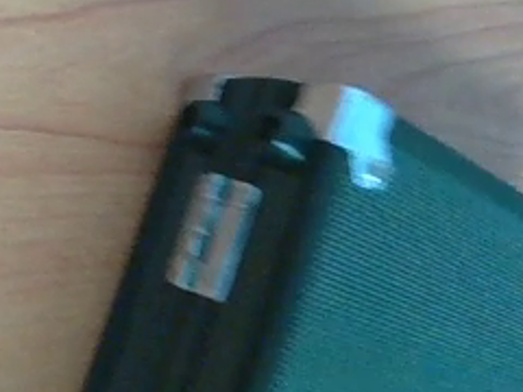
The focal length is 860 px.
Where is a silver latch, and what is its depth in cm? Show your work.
Location: (212, 242)
Opposite edges: (194, 293), (232, 179)
Apparent span = √((232 − 194)² + (293 − 179)²) = 120 px
Physical span ≈ 3.1 cm
Distance = focal length × physical span / apparent span = 860 × 3.1 / 120 = 22.2 cm
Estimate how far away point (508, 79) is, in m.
0.360
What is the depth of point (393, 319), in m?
0.223
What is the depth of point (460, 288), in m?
0.241
